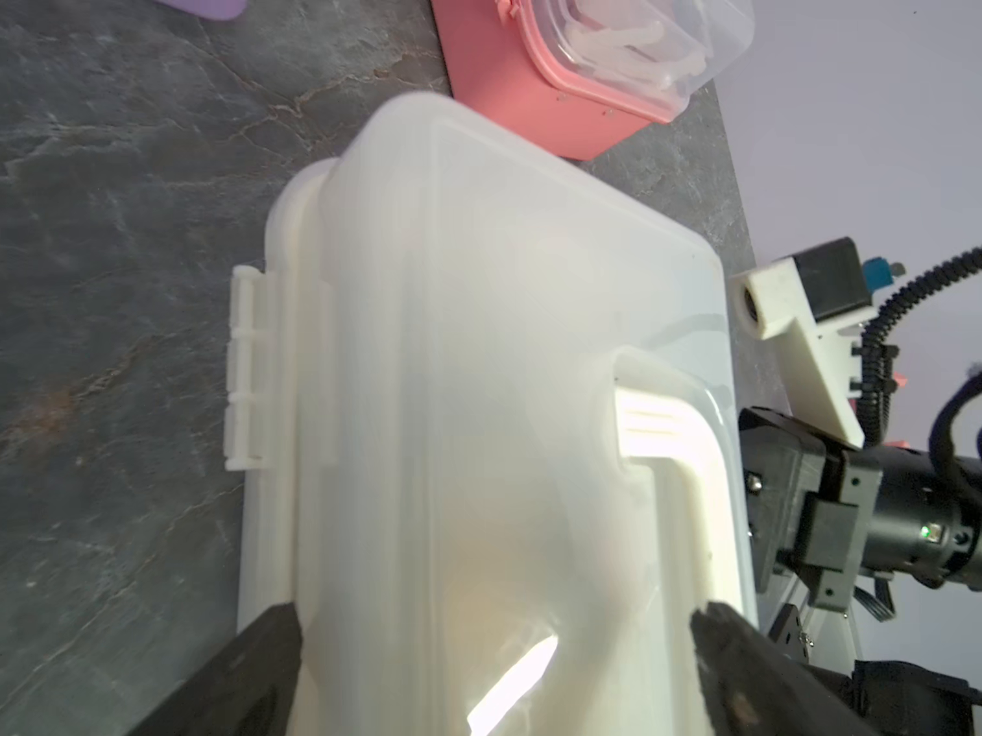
- Which way must you shift to be aligned with the lid at pixel <629, 55>: left or right?
- right
- The pink toolbox at pixel <573, 71> is the target. How far do I shift sideways and vertically to align in centimeters?
- right 4.2 cm; up 12.0 cm
- How far is the lid at pixel <629, 55> in front of your fingers, counting only the gripper's forward direction in centimeters?
- 22.1 cm
